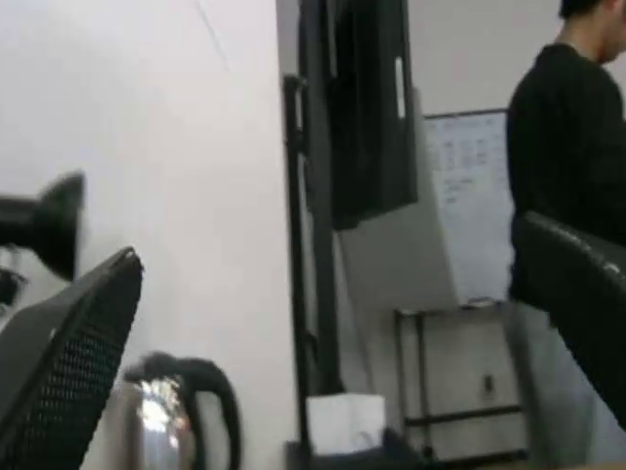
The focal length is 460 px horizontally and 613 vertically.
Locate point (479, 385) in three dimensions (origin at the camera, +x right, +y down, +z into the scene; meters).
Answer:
(1.036, 0.703, 2.957)

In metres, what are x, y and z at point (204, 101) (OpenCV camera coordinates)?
(-0.190, -0.174, 0.777)

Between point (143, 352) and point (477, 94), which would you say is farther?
point (477, 94)

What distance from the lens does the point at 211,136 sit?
2.554 ft

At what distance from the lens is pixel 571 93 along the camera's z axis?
1142mm

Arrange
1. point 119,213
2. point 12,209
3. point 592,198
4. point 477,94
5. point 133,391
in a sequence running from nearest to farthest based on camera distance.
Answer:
point 12,209 → point 133,391 → point 119,213 → point 592,198 → point 477,94

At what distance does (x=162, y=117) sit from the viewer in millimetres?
763

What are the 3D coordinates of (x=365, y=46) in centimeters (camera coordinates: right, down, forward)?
(9.5, -26.1, 83.6)

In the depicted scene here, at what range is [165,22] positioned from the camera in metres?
0.77

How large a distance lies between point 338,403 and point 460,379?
7.842ft

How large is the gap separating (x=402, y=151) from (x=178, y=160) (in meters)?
0.38

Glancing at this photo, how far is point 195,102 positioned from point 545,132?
0.91 metres

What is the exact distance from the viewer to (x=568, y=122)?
1149mm

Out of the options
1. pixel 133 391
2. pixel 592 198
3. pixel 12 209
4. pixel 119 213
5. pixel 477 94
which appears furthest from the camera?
pixel 477 94

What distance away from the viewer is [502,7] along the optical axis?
2936mm

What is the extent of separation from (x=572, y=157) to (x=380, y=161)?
64.0 cm

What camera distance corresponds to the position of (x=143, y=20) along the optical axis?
758 mm

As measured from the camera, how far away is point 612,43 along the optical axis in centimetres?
120.4

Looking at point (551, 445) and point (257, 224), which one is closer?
point (257, 224)

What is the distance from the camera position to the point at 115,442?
616mm

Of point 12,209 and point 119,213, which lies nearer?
point 12,209

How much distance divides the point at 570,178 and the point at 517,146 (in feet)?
0.50

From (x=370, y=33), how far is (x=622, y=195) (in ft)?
2.35
